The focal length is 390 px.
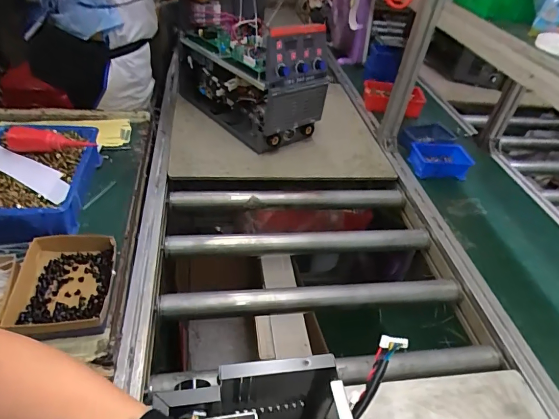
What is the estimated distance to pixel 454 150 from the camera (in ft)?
3.540

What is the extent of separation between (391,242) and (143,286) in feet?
1.752

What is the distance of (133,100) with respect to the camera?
40.52 inches

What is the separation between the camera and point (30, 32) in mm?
955

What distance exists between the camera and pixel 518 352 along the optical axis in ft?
2.169

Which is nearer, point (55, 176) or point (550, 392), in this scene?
point (550, 392)

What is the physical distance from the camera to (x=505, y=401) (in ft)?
1.969

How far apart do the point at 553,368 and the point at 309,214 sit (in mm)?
614

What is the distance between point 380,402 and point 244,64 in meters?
0.764

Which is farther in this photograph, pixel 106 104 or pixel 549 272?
pixel 106 104

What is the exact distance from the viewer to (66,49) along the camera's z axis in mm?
923

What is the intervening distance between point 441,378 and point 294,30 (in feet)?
2.555

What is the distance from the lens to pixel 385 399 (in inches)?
23.01

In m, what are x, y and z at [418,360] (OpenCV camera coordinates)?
(0.232, 0.252, 0.652)

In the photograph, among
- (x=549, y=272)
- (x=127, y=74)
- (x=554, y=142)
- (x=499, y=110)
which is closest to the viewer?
(x=549, y=272)

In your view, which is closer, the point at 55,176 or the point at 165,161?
the point at 55,176

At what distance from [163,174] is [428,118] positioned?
937 mm

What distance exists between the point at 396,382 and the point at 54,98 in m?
1.589

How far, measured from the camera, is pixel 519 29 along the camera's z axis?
2.775 feet

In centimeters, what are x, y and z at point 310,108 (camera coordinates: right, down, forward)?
(8.3, -27.3, 105.2)

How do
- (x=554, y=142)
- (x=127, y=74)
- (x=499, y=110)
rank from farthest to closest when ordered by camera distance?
1. (x=554, y=142)
2. (x=499, y=110)
3. (x=127, y=74)

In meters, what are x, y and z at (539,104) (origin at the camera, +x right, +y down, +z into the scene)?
(0.955, -0.388, 1.432)

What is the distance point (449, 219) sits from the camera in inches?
35.27
